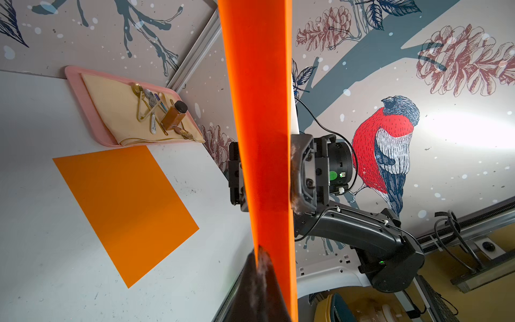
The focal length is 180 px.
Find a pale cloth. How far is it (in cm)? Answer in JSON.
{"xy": [113, 97], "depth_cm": 56.0}
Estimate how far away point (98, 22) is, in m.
0.490
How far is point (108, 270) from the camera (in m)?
0.342
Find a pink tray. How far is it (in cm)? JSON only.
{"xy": [102, 135], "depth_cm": 47.4}
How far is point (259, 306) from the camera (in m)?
0.062
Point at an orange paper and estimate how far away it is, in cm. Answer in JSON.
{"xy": [138, 216], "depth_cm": 43.3}
